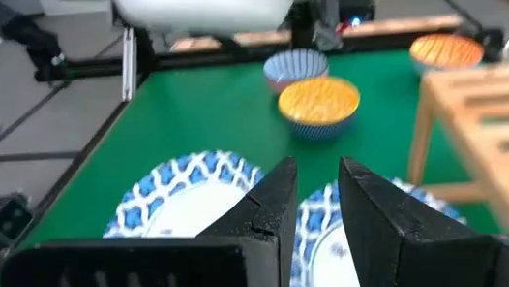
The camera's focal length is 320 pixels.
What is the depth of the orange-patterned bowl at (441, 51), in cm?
55.6
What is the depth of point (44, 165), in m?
1.811
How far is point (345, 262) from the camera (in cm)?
32.4
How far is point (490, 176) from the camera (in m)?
0.189
